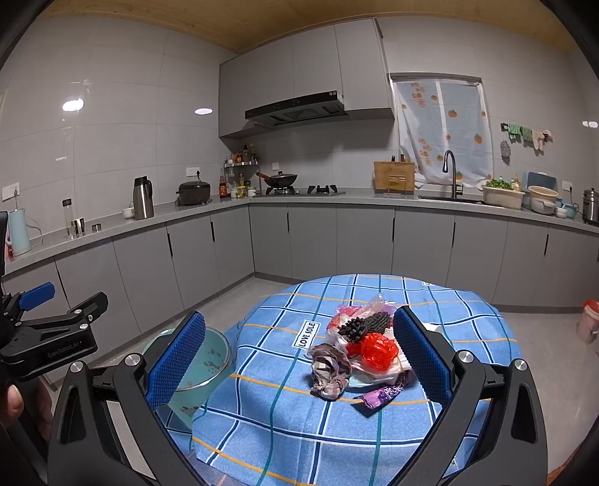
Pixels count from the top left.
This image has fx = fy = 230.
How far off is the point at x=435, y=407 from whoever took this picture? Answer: 23.2 cm.
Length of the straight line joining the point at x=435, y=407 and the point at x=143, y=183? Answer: 159.2 cm.
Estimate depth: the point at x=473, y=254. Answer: 123.8 cm.
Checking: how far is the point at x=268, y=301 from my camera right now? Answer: 61.3 cm.
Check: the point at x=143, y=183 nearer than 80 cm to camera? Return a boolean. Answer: False
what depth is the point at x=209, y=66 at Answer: 189.6 cm.
